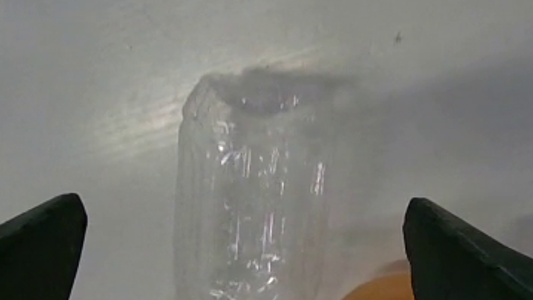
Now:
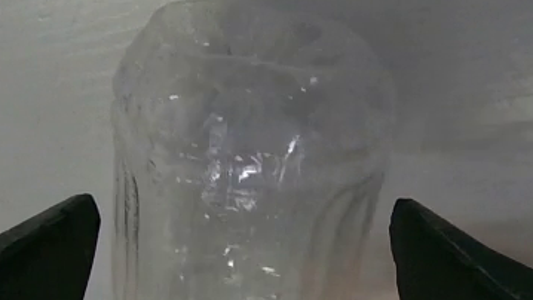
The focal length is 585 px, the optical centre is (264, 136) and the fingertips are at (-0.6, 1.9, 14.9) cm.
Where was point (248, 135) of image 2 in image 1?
[265, 146]
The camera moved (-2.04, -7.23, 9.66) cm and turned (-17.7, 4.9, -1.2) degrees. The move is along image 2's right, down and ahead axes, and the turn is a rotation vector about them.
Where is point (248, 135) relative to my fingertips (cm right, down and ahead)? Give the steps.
Match in image 1: (265, 146)
Lens distortion: small
Without the rotation = (265, 146) rotated by (17.7, -4.9, 1.2) degrees = (215, -41)
Disparity in y = -41 - 135 = -176 px
Pixels from centre = -41 - 136 = -177 px
Depth = (focal length × move down - pixels from centre × move ahead) / disparity = (585 × (-7.23) - (-177) × 9.66) / (-176) = (-4229.55 - (-1709.82)) / (-176) = -2519.73 / (-176) = 14.3 cm
Right of the camera = (x - centre x) × depth / focal length = (248 - 264) × 14.3 / 585 = -0.4 cm
Down from the camera = (y - centre y) × depth / focal length = (135 - 136) × 14.3 / 585 = 0.0 cm
From the fingertips = (right, down, depth) - fingertips = (-0.4, 0.0, 14.3) - (-0.6, 1.9, 14.9) = (0.2, -1.9, -0.6) cm
Between the fingers? maybe
